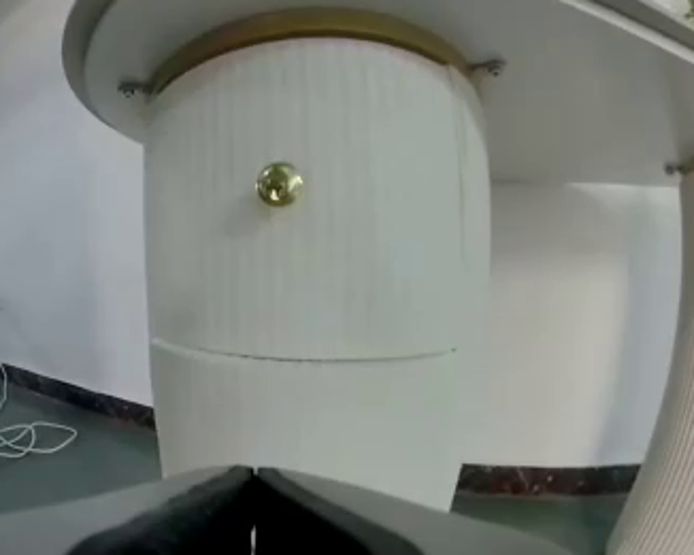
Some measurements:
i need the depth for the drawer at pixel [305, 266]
Roughly 20.1 cm.

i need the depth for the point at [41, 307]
Roughly 90.6 cm.

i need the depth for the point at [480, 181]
Roughly 27.4 cm.

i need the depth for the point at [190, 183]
Roughly 21.5 cm.

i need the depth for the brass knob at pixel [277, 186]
Roughly 18.8 cm.

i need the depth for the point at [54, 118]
Roughly 87.2 cm.

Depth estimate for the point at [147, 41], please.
Roughly 20.3 cm.

